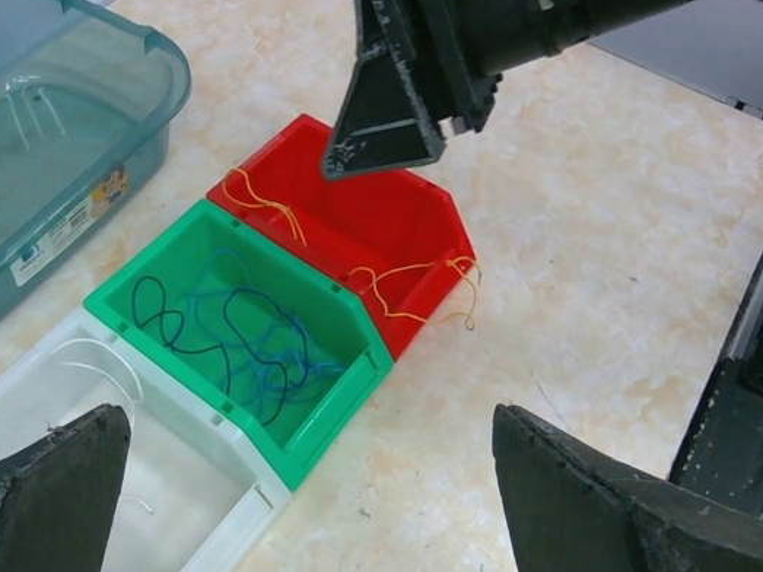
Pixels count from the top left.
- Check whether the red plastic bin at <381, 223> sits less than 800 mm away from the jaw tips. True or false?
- True
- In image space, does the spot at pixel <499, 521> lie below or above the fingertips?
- Below
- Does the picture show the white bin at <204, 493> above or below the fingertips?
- Below
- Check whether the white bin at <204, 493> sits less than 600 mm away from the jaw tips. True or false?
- True
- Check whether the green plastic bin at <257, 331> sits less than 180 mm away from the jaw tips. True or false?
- False
